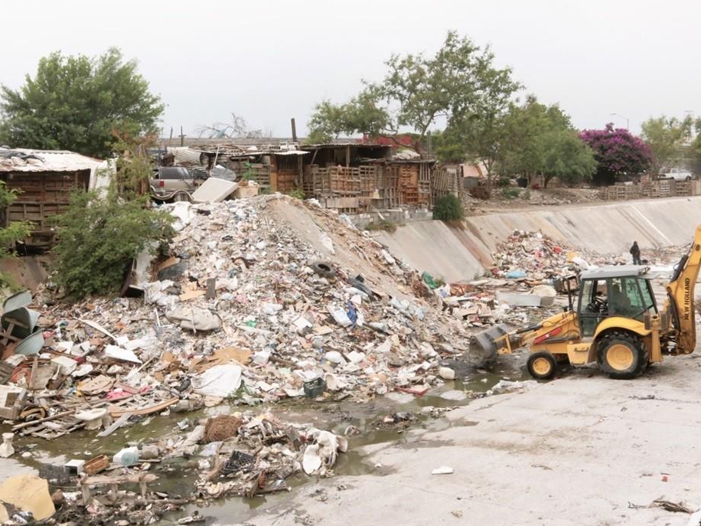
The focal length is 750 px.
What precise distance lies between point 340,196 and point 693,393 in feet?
51.9

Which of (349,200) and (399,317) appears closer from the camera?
(399,317)

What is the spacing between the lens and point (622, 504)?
7620 mm

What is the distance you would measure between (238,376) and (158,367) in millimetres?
1605

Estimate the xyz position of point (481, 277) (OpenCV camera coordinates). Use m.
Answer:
(4.57, 0.50, 26.60)

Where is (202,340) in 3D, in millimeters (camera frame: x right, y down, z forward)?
(-2712, 1415, 13691)

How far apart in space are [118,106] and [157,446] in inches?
921

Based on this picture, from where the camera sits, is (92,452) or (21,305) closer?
(92,452)

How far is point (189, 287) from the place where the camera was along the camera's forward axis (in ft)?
49.8

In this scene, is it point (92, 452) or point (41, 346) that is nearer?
point (92, 452)

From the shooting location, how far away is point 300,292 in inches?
605

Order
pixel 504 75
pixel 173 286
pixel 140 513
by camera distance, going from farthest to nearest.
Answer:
pixel 504 75
pixel 173 286
pixel 140 513

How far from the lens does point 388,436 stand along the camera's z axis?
35.0 ft

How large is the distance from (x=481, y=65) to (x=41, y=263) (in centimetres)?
2325

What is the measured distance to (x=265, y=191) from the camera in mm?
23242

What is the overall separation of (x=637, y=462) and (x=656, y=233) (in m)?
32.4

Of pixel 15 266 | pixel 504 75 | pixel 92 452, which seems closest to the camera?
pixel 92 452

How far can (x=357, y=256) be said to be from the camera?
60.2ft

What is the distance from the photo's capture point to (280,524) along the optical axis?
7740 mm

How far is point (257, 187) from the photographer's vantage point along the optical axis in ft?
71.7

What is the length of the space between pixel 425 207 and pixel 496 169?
697 inches

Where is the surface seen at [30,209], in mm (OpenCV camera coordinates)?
(-8482, -1422, 19578)

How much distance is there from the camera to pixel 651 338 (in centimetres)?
1224
